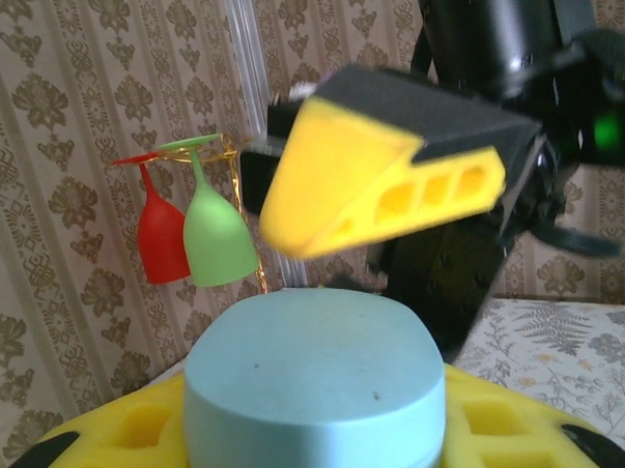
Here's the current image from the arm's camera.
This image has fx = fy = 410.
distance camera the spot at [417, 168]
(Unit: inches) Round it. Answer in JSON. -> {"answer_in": 3}
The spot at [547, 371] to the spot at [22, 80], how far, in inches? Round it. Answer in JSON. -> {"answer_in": 29}
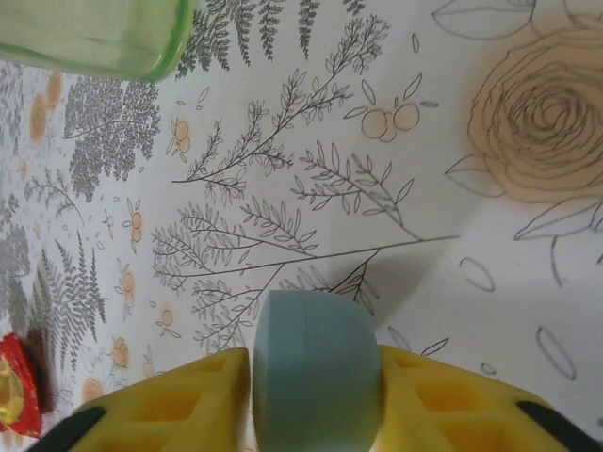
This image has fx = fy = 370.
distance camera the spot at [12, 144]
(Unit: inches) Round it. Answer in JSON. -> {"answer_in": 14}
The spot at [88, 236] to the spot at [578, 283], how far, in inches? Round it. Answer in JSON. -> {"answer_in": 10}
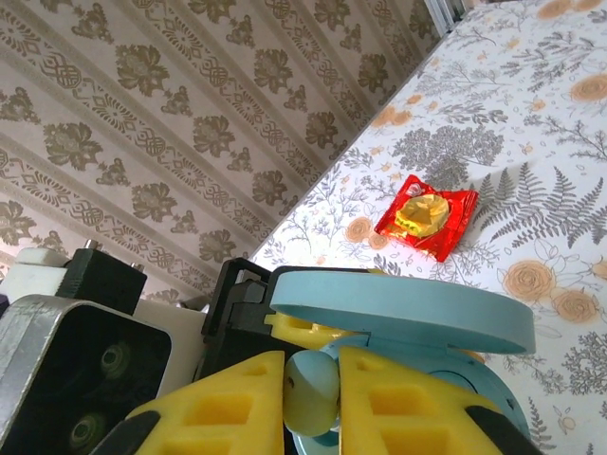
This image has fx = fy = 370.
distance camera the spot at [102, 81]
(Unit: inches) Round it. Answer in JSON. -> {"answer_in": 19}
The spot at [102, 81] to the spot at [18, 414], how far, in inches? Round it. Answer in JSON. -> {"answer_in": 20}
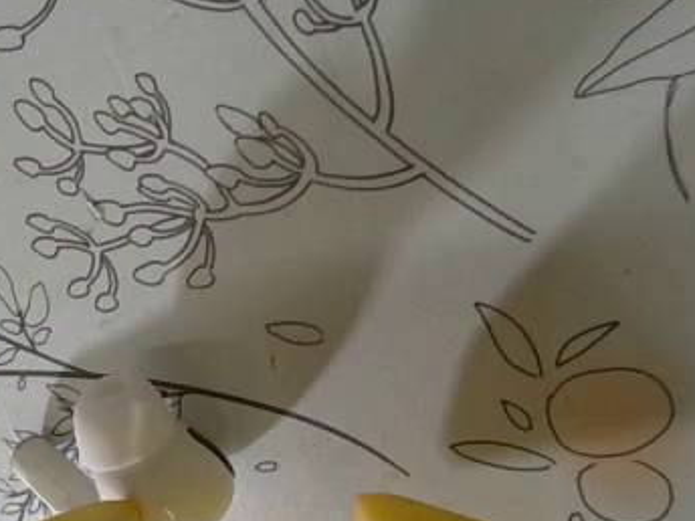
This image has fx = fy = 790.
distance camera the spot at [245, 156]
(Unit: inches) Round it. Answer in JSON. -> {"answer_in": 4}
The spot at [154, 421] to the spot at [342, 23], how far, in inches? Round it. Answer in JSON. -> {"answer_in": 2}
